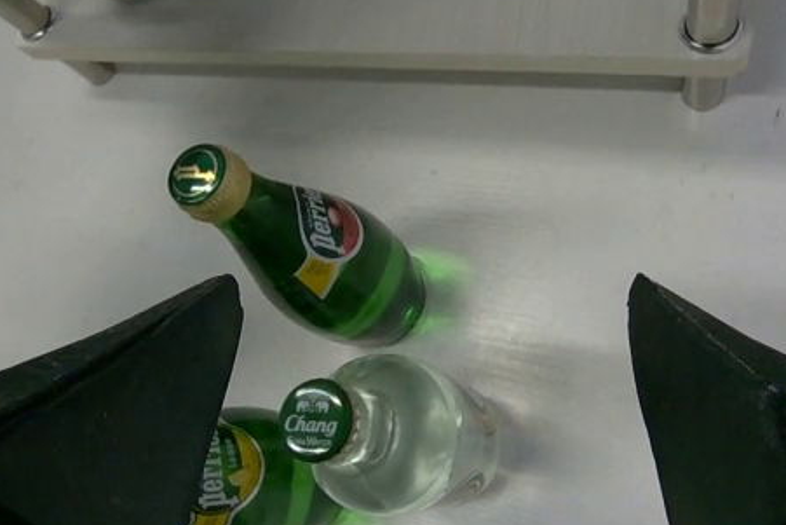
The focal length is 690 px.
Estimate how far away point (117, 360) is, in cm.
9.8
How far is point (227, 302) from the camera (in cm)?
14.2
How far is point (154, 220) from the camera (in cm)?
48.4
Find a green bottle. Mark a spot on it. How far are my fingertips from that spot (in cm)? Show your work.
Where the fingertips would meet: pixel (430, 296), depth ≈ 14.9 cm
Green bottle: pixel (319, 253), depth ≈ 30.0 cm
Ahead = object depth - fingertip depth = 30.0 - 14.9 = 15.1 cm
Right of the fingertips ≈ -5.4 cm
Down from the fingertips ≈ 0.0 cm
Distance = sqrt(ahead^2 + right^2 + down^2) = sqrt(15.1^2 + (-5.4)^2 + 0.0^2) = 16.0 cm
